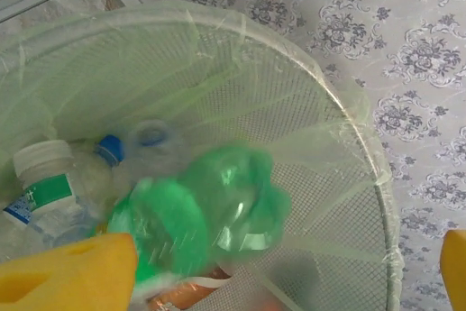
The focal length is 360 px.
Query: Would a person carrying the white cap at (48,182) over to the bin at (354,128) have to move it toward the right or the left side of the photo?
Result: right
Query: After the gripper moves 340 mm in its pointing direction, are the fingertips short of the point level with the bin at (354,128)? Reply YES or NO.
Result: NO
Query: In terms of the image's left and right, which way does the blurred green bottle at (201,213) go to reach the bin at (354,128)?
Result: right
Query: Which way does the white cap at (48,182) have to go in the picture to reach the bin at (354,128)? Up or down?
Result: up
